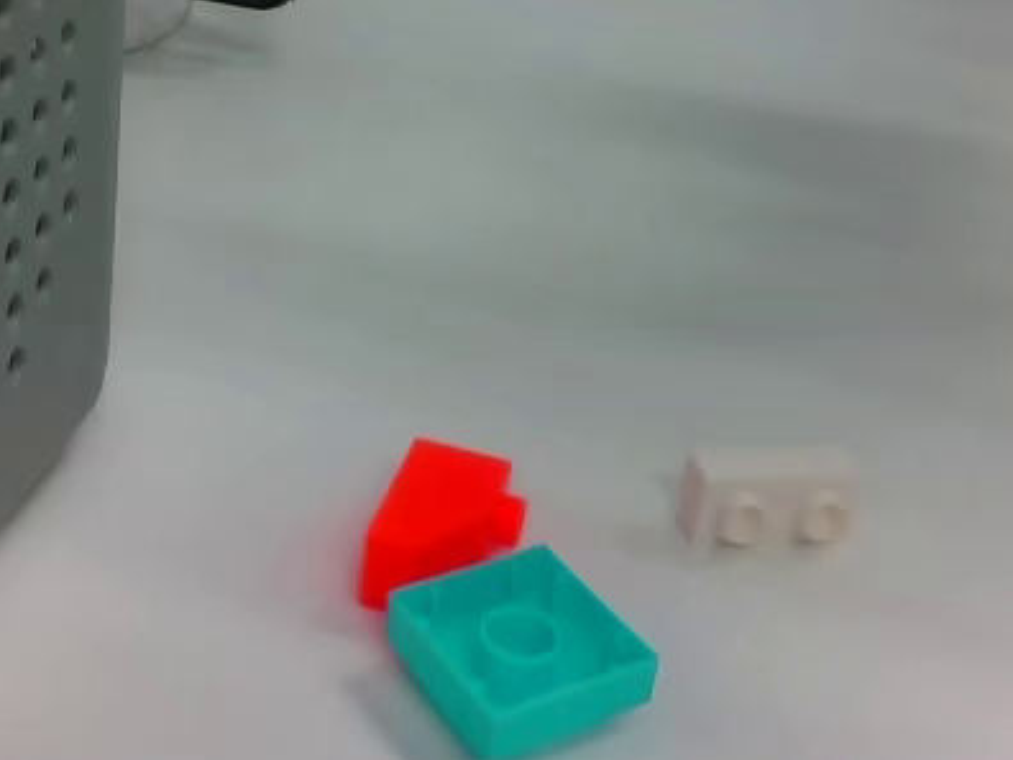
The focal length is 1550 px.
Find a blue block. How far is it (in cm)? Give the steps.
Pixel: (510, 646)
Opposite edges: (426, 694), (605, 605)
Size in pixels = √((605 - 426)² + (694 - 605)²) = 200 px
Physical size ≈ 3.3 cm
Depth = focal length × physical size / size in pixels = 1550 × 3.3 / 200 = 25.6 cm
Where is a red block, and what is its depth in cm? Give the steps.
Pixel: (448, 510)
Opposite edges: (374, 517), (498, 548)
Size in pixels = √((498 - 374)² + (548 - 517)²) = 128 px
Physical size ≈ 2.4 cm
Depth = focal length × physical size / size in pixels = 1550 × 2.4 / 128 = 29.1 cm
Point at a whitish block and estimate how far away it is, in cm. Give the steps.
Pixel: (743, 497)
Opposite edges: (678, 499), (854, 494)
Size in pixels = √((854 - 678)² + (499 - 494)²) = 176 px
Physical size ≈ 3.2 cm
Depth = focal length × physical size / size in pixels = 1550 × 3.2 / 176 = 28.2 cm
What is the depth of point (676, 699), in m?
0.26
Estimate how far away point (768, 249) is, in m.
0.42
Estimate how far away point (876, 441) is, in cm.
33.3
